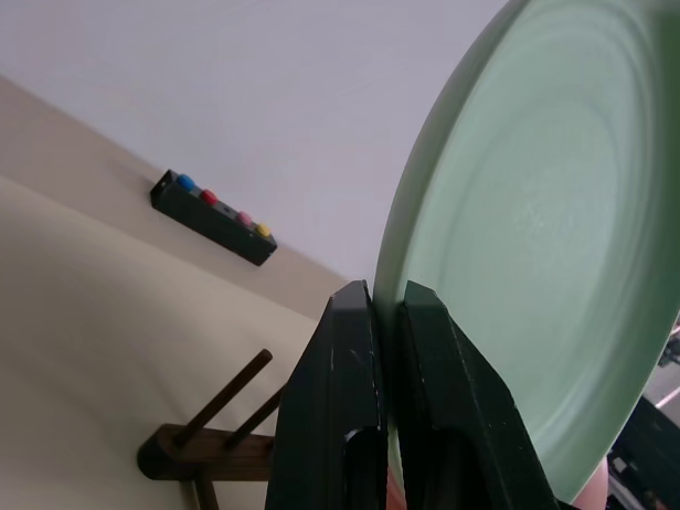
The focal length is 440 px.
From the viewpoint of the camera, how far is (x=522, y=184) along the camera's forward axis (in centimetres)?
13.3

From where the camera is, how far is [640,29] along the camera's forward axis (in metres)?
0.145

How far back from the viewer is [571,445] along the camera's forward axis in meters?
0.190

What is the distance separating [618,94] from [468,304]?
0.096m

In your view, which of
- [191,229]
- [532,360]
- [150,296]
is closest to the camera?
[532,360]

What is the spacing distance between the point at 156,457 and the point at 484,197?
21.3cm

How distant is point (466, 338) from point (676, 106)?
0.169 m

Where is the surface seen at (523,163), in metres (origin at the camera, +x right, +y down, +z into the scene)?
(0.055, -0.027, 0.131)

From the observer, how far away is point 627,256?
19.7 cm

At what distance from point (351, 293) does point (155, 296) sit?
314 millimetres

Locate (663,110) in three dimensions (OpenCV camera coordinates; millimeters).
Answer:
(129, -58, 174)

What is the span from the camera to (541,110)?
0.130 metres

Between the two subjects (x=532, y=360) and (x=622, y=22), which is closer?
(x=622, y=22)

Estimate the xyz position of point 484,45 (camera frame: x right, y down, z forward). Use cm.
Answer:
(2.8, -4.0, 8.3)

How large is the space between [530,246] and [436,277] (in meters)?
0.047

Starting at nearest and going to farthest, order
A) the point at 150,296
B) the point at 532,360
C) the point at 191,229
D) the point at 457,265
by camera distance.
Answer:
the point at 457,265, the point at 532,360, the point at 150,296, the point at 191,229

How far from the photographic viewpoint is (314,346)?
7.3 cm

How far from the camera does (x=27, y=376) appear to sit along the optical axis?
0.727ft

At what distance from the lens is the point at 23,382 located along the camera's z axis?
218 mm

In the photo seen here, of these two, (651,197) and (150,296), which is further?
(150,296)

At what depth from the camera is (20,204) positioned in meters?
0.319

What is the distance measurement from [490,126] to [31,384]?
0.803 feet

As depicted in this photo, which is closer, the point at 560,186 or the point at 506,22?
the point at 506,22
